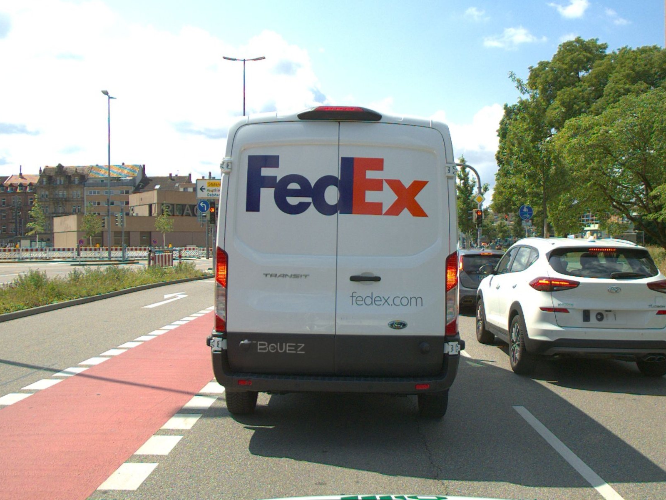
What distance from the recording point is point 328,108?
514 cm

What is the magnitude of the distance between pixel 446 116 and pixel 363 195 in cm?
88

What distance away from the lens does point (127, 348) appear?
9947 mm

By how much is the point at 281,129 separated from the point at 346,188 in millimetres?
689

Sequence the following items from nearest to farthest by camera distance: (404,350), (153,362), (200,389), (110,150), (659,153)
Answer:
(404,350) < (200,389) < (153,362) < (659,153) < (110,150)

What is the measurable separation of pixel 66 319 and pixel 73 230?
6728 centimetres

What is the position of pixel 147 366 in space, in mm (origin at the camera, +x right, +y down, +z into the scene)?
(-2301, 1379, 8428)

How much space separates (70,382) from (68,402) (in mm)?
1006

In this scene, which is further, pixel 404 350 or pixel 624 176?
pixel 624 176

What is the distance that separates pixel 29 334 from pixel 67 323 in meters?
1.49

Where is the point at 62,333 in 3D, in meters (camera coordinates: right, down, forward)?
(-4.50, 1.32, 11.38)

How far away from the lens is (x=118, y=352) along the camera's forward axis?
9516 millimetres

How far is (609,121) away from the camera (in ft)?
101

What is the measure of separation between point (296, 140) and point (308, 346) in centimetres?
152

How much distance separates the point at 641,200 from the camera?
32650mm

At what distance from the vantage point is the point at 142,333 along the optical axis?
37.8 ft

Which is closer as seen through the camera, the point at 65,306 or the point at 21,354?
the point at 21,354

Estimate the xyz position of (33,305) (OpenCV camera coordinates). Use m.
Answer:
(-6.37, 1.12, 14.60)

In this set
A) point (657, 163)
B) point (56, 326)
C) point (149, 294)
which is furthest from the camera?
point (657, 163)

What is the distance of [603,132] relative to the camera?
31.3 metres

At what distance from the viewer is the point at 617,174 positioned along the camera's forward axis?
3182 cm

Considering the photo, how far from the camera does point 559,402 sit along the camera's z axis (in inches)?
280

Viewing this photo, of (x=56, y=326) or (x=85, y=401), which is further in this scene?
(x=56, y=326)
